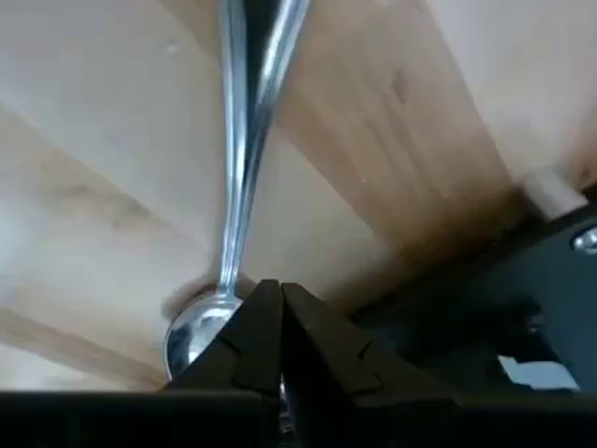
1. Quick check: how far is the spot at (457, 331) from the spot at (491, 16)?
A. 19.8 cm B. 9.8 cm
B
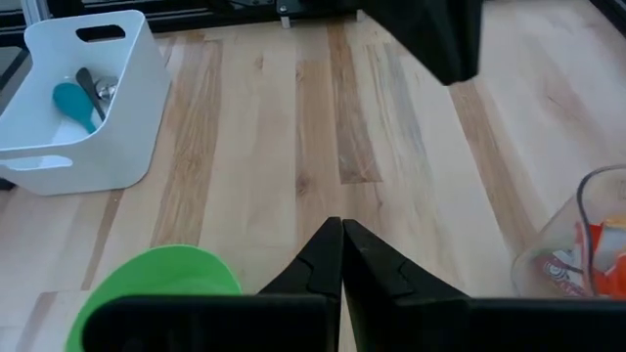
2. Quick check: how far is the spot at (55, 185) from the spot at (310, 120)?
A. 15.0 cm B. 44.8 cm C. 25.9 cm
C
